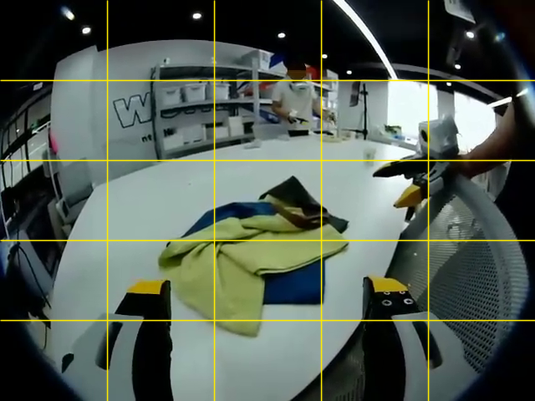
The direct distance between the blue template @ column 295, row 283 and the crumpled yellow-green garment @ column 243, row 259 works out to 0.08 metres.
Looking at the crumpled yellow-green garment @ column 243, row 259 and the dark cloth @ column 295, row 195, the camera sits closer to the crumpled yellow-green garment.
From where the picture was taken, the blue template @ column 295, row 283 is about 0.21 metres away.
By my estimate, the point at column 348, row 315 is 0.16 metres from the camera.
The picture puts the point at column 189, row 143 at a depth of 2.20 metres.
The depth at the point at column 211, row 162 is 0.84 metres.
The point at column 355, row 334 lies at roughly 0.14 metres from the camera.
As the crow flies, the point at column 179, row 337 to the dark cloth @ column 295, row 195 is 0.33 metres.
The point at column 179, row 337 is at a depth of 0.13 metres.
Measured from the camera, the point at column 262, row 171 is 0.65 metres away.
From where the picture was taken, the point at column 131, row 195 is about 0.50 metres away.
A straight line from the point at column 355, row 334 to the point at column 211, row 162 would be 0.87 metres long.
